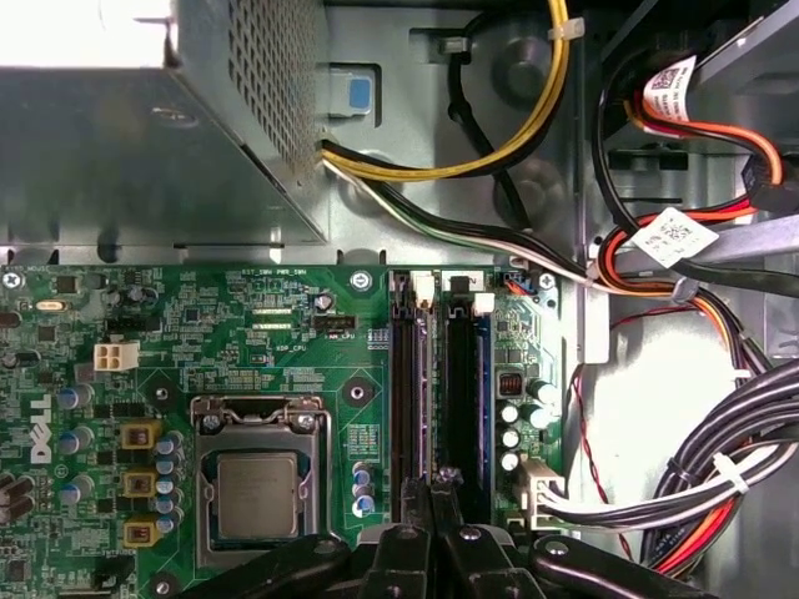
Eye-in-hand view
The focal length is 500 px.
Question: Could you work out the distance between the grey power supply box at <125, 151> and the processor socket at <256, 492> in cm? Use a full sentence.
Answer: In the real scene, the grey power supply box at <125, 151> and the processor socket at <256, 492> are separated by 14.3 cm, point to point.

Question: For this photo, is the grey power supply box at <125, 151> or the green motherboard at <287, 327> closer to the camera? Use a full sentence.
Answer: Looking at the grey power supply box at <125, 151> and the green motherboard at <287, 327>, the camera sits closer to the grey power supply box.

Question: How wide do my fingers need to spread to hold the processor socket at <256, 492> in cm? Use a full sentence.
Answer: The real-world width of the processor socket at <256, 492> is close to 3.0 cm.

